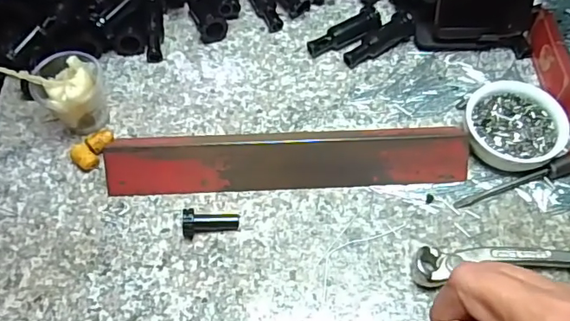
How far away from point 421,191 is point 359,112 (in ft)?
0.275

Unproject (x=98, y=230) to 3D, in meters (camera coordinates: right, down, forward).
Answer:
(-0.130, 0.049, 0.367)

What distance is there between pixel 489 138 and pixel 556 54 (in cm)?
8.7

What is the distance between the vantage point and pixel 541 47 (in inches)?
16.85

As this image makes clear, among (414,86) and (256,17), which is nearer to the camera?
(414,86)

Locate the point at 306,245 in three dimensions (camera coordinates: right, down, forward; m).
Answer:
(0.015, 0.058, 0.358)

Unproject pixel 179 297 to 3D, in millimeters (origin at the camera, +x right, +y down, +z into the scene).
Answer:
(-69, 89, 340)

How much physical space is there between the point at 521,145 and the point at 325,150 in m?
0.146

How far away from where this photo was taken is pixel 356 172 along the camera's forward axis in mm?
381

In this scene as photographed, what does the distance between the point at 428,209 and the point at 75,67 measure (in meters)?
0.272

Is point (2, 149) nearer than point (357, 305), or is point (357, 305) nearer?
point (357, 305)

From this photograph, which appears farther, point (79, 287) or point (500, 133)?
point (500, 133)

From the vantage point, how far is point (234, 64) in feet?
1.477

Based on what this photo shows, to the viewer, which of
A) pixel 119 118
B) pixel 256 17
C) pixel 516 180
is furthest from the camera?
pixel 256 17

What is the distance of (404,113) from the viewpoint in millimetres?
419

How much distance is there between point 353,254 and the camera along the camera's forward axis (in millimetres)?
354

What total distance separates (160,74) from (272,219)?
167 millimetres

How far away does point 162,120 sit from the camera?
418mm

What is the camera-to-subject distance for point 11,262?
1.164ft

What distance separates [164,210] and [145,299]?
0.065 meters

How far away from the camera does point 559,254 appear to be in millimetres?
338

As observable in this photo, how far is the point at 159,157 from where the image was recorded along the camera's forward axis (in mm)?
375

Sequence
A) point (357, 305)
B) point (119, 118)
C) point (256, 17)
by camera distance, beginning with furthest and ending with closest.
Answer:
point (256, 17), point (119, 118), point (357, 305)
